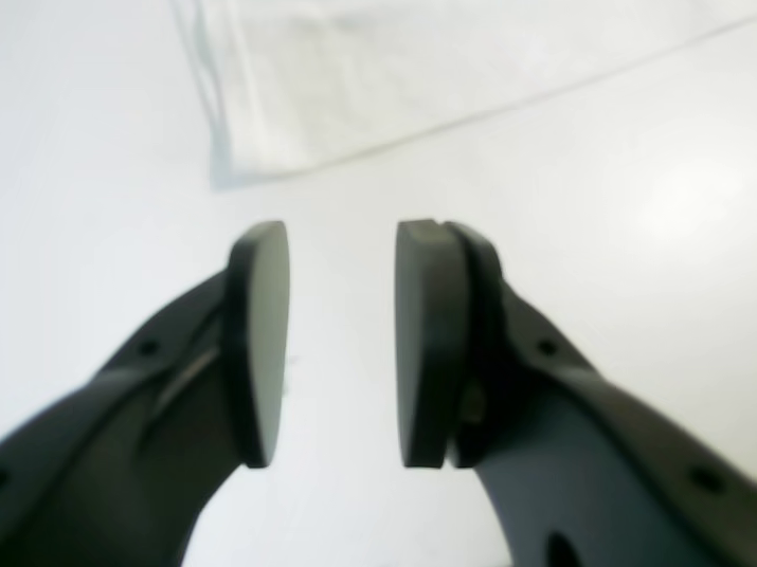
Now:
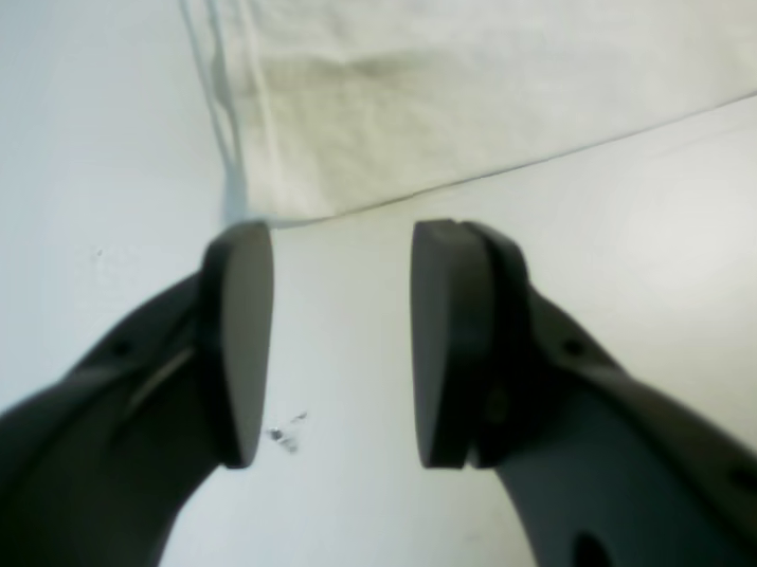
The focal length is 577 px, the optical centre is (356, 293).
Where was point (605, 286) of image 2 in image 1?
[579, 223]
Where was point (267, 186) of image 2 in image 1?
[251, 142]
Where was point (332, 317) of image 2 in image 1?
[318, 264]
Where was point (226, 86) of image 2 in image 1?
[207, 47]
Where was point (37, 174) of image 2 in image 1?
[30, 142]
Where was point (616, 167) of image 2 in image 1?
[588, 109]
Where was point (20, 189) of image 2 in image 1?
[15, 158]
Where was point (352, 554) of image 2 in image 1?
[343, 483]
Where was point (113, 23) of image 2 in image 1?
out of view
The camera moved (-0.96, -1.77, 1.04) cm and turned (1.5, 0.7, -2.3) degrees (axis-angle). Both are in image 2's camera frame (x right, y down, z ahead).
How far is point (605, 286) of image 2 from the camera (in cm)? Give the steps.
Match in image 1: (579, 223)
Lens distortion: small
With the camera's turn undone = (579, 223) rotated by (-1.5, -0.7, 2.3) degrees = (573, 247)
Parallax in y = 247 − 286 = -39 px
Pixels from centre = 247 − 293 = -46 px
Depth = (focal length × move down − pixels from centre × move ahead) ÷ parallax = (577 × (-1.77) − (-46) × 1.04) ÷ (-39) = (-1021.29 − (-47.84)) ÷ (-39) = -973.45 ÷ (-39) = 25.0 cm
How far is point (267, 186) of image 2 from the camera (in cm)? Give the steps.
Match in image 1: (251, 142)
Lens distortion: small
With the camera's turn undone = (251, 142) rotated by (-1.5, -0.7, 2.3) degrees = (250, 154)
Parallax in y = 154 − 186 = -32 px
Pixels from centre = 154 − 293 = -139 px
Depth = (focal length × move down − pixels from centre × move ahead) ÷ parallax = (577 × (-1.77) − (-139) × 1.04) ÷ (-32) = (-1021.29 − (-144.56)) ÷ (-32) = -876.73 ÷ (-32) = 27.4 cm
